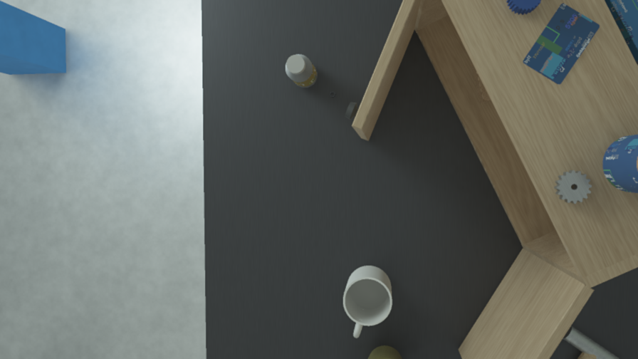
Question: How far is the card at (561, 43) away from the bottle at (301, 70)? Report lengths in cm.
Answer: 40.3 cm

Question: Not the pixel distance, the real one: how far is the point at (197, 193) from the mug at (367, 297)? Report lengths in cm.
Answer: 107.6 cm

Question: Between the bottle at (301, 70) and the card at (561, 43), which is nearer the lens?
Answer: The card

